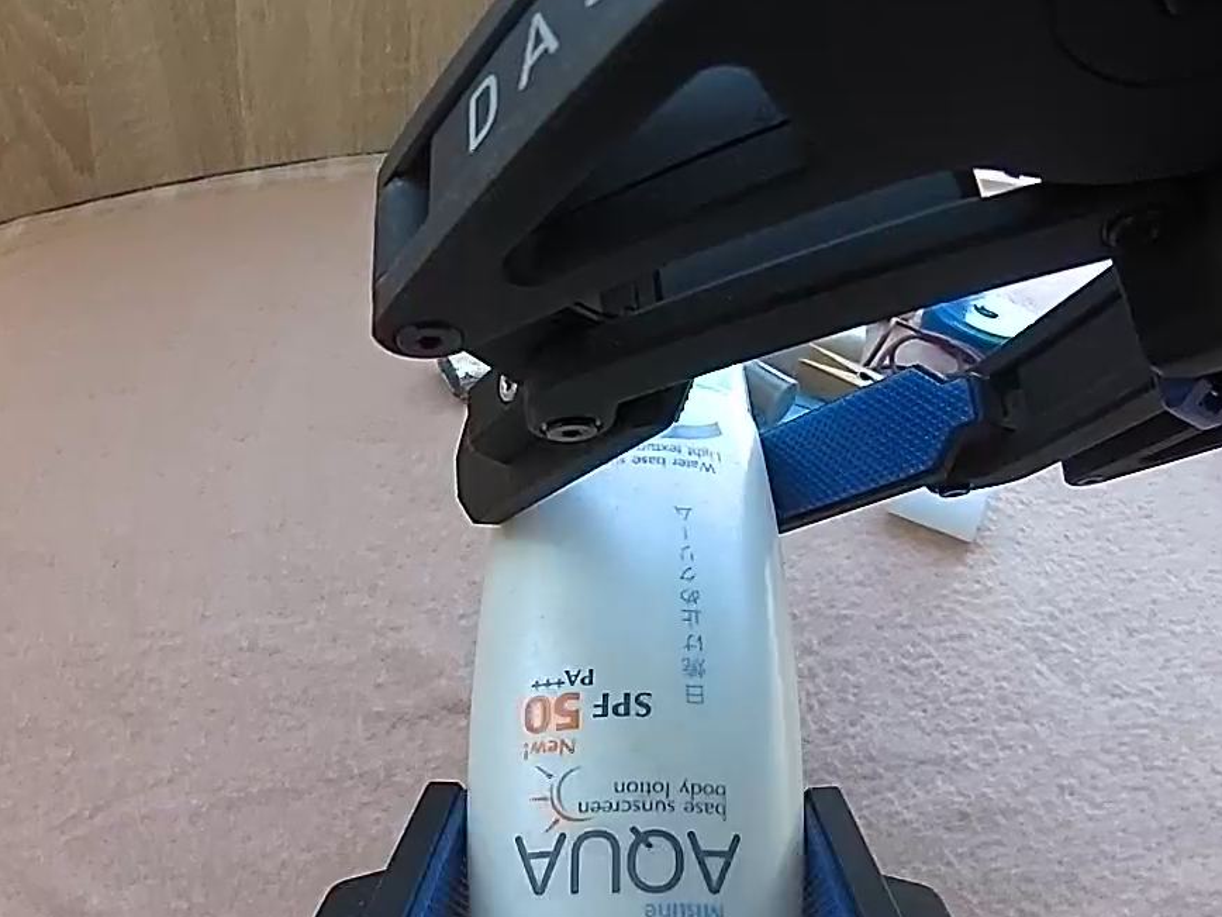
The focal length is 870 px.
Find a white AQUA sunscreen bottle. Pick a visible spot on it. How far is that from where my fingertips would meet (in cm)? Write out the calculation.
Where the fingertips would meet: at (633, 799), depth ≈ 13.1 cm
White AQUA sunscreen bottle: at (632, 782), depth ≈ 10.4 cm
Ahead = object depth - fingertip depth = 10.4 - 13.1 = -2.7 cm
Right of the fingertips ≈ 0.0 cm
Down from the fingertips ≈ -0.9 cm
Distance = √(ahead² + right² + down²) = √((-2.7)² + 0.0² + (-0.9)²) = 2.8 cm
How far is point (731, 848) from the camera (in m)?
0.100
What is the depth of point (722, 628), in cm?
11.6
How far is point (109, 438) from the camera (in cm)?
24.1
